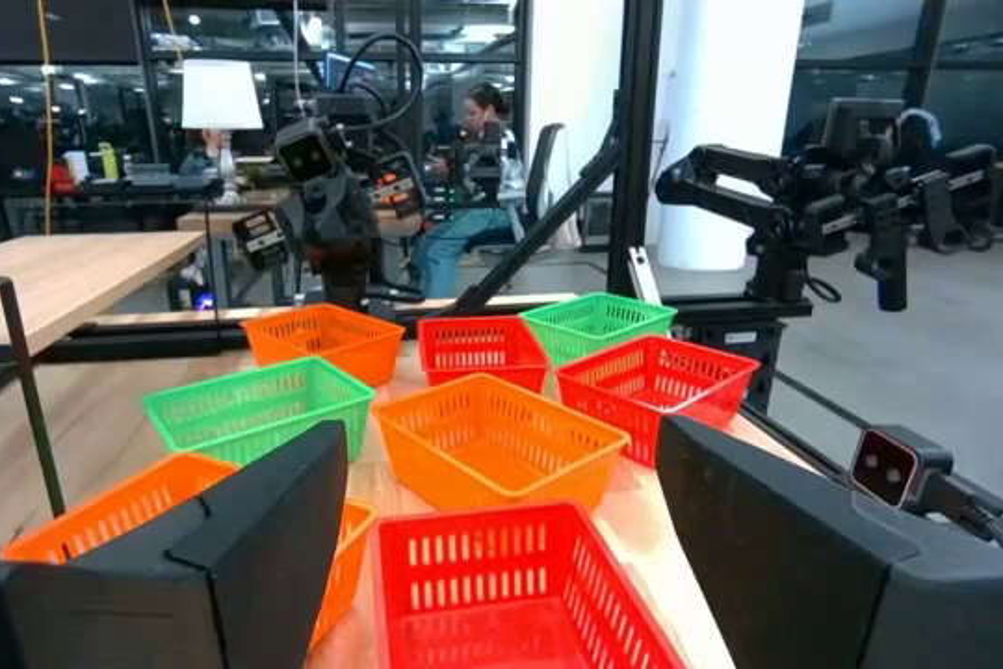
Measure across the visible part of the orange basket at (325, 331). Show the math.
Actual size ≈ 17.6 cm
Edge pixels: (243, 325), (397, 353)
Apparent size = sqrt((397 - 243)^2 + (353 - 325)^2) = 157 px
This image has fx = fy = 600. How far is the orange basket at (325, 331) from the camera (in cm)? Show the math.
Depth = focal length * actual size / apparent size = 600 * 17.6 / 157 = 67.3 cm
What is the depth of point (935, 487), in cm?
39.0
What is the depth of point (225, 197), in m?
2.34
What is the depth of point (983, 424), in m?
2.22
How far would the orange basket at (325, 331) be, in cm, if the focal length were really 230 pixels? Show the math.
Depth = focal length * actual size / apparent size = 230 * 17.6 / 157 = 25.8 cm
